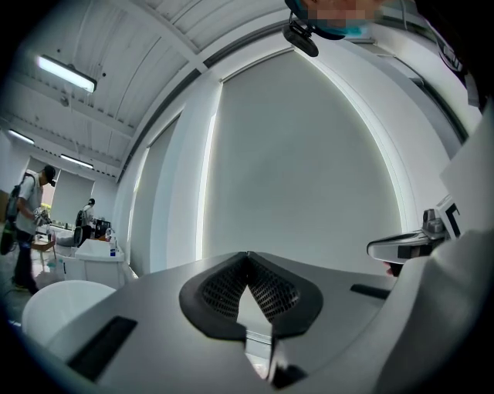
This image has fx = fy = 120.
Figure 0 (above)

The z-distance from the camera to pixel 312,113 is 409 mm.
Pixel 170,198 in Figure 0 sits 454 mm from the camera.
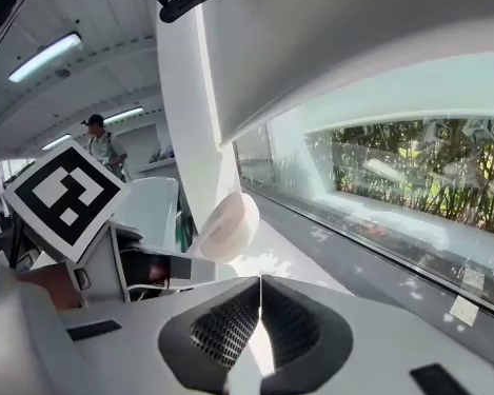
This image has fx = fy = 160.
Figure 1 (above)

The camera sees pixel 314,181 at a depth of 624 mm.
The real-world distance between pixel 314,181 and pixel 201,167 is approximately 446 mm.
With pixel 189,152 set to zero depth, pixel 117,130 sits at 3502 mm.
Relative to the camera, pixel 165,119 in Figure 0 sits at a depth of 1349 mm.
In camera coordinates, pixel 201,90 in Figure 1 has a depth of 495 mm.
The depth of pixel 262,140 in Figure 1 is 928 mm.
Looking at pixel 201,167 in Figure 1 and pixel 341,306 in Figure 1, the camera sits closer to pixel 341,306 in Figure 1.
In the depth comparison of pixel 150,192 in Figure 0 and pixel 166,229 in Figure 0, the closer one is pixel 166,229 in Figure 0.
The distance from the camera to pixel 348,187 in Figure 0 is 299 mm.
